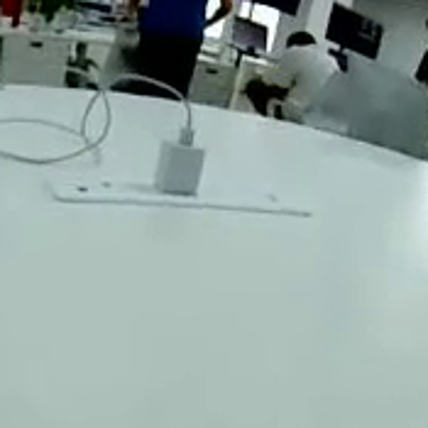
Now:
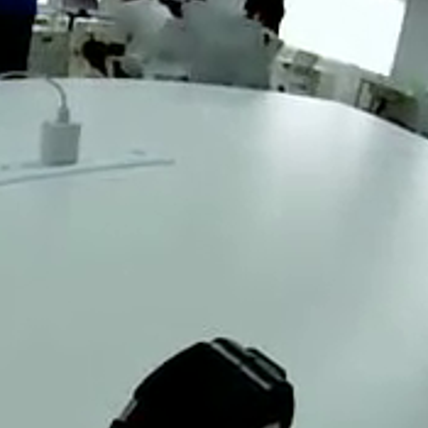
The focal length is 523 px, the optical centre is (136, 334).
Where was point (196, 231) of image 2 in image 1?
[309, 301]
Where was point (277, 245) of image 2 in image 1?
[401, 338]
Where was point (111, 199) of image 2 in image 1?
[218, 243]
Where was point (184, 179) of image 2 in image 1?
[312, 237]
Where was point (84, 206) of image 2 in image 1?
[183, 245]
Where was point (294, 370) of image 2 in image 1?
out of view
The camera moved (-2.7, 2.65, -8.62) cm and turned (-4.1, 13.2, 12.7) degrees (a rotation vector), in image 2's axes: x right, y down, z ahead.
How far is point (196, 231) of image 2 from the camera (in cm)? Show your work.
Match in image 1: (309, 301)
Lens distortion: too large to triangulate
Depth by eye: about 49.1 cm
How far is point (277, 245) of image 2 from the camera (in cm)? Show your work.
Match in image 1: (401, 338)
Lens distortion: too large to triangulate
Depth by eye: about 49.5 cm
